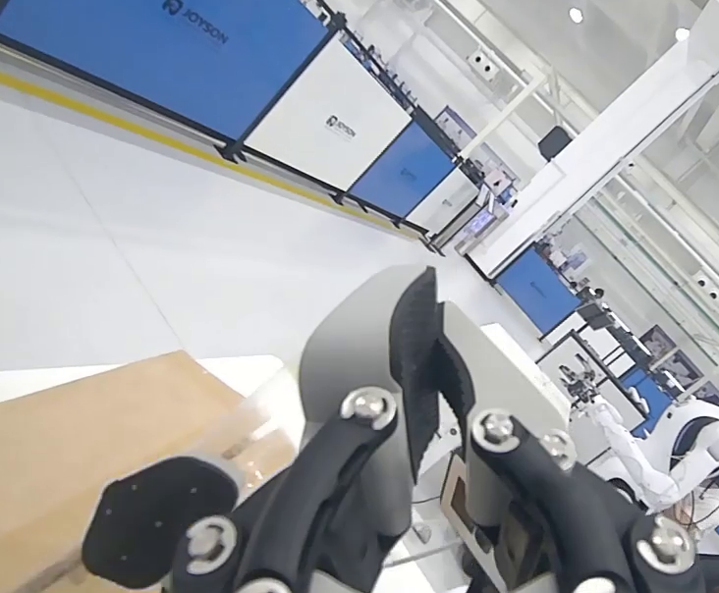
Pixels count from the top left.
**Question:** Which one is more distant from the lens: pixel x=355, y=220 or pixel x=45, y=489?
**Answer:** Pixel x=355, y=220

**Question:** Which one is more distant from the lens: pixel x=665, y=10 or pixel x=444, y=196?
**Answer:** Pixel x=665, y=10

**Question:** Which one is more distant from the lens: pixel x=432, y=86 or pixel x=2, y=76?
**Answer:** Pixel x=432, y=86

**Question:** i need the depth for pixel x=578, y=14
**Answer:** ~7.65 meters

